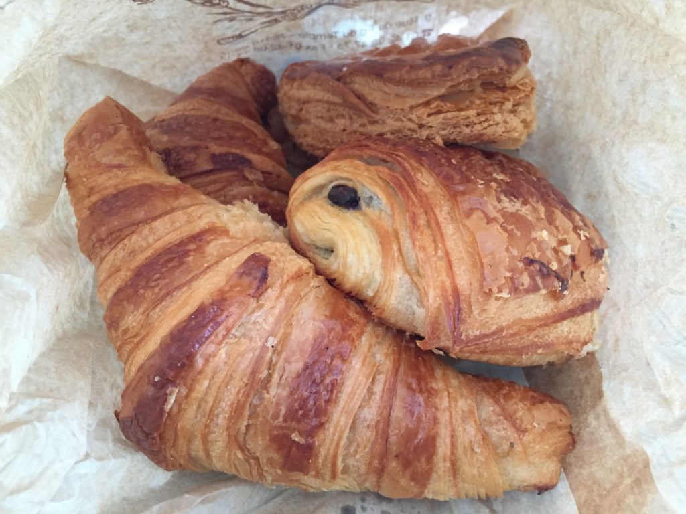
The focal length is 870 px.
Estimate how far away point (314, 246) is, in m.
0.262
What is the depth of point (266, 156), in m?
0.297
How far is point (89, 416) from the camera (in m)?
0.253
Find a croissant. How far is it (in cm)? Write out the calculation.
Pixel: (277, 349)
Endpoints: (67, 188), (541, 489)
Size in the image = √((541 − 67)² + (489 − 188)²) = 561 px
Actual size ≈ 15.5 cm
Depth = focal length × actual size ÷ size in the image = 870 × 15.5 ÷ 561 = 24.0 cm
